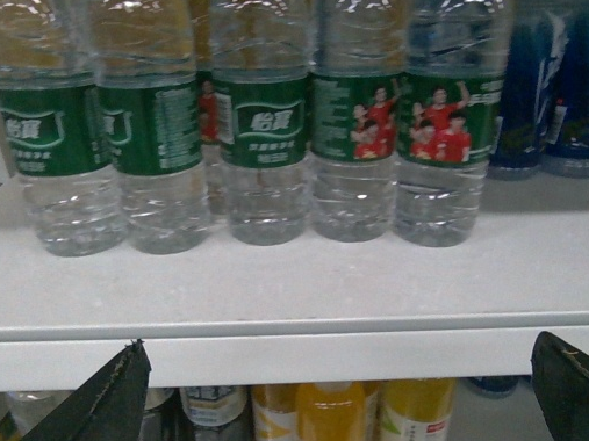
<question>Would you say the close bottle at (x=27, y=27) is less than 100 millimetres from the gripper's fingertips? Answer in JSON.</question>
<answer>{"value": false}</answer>
